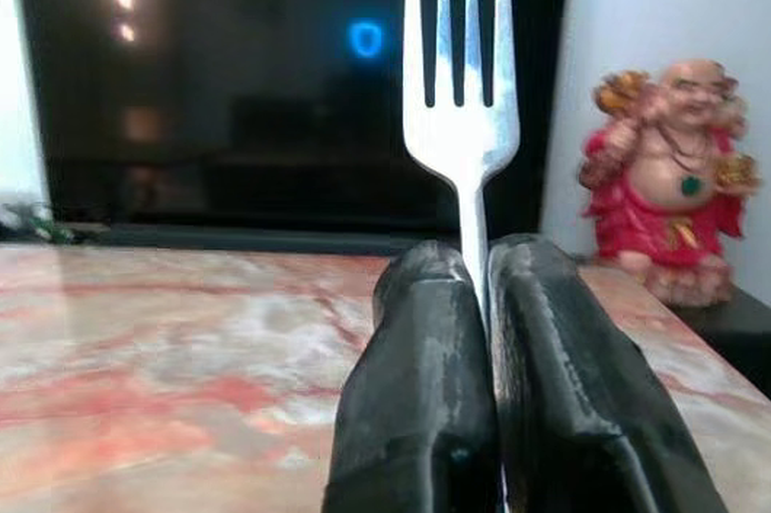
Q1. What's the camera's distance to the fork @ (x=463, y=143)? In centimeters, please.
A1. 11.2 cm

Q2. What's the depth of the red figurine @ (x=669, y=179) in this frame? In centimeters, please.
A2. 107.5 cm

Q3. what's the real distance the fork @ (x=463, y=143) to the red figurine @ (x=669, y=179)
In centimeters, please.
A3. 109.7 cm

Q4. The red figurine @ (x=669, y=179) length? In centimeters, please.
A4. 44.3 cm

